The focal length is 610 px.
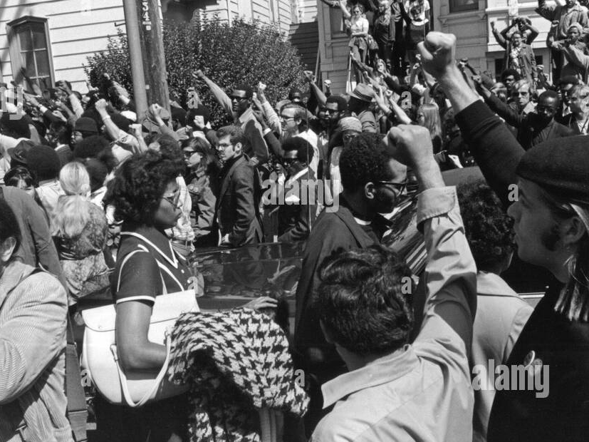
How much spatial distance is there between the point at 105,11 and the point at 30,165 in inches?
103

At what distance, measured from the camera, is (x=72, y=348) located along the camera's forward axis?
132 inches

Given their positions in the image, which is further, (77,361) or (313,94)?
(313,94)

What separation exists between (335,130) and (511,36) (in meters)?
4.68

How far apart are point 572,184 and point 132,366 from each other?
165cm

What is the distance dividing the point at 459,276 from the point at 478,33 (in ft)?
46.4

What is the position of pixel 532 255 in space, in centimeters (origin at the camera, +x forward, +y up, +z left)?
(165, -9, -65)

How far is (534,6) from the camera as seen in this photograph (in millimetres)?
13709

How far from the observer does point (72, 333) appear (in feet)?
11.1

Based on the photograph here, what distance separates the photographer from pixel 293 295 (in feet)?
11.1

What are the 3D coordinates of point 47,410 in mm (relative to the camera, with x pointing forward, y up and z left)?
(2116, -659, 858)

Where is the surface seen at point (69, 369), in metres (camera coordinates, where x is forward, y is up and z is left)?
(3.30, -0.80, 1.22)

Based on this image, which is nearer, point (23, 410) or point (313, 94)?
point (23, 410)

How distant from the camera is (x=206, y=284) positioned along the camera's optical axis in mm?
3844

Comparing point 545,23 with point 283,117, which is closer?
point 283,117

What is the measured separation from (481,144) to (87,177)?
3078mm

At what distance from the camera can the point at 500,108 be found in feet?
18.4

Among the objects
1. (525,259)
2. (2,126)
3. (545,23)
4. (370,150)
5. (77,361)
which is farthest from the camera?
(545,23)

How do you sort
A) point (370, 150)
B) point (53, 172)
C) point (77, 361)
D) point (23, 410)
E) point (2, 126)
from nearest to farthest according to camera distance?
point (23, 410) < point (370, 150) < point (77, 361) < point (53, 172) < point (2, 126)

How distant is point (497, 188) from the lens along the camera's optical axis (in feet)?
6.77

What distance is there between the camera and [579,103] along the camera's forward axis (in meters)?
5.05

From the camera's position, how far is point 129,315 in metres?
2.34

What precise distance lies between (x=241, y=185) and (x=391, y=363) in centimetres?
398
